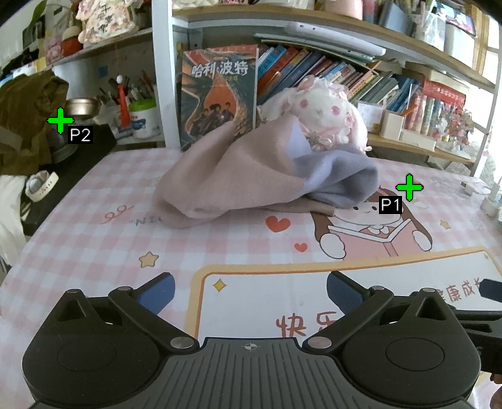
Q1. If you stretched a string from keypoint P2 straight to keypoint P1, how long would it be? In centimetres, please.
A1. ~78.9 centimetres.

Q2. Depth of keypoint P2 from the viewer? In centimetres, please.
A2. ~36.9 centimetres.

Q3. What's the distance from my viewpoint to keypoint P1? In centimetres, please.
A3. ~41.3 centimetres.

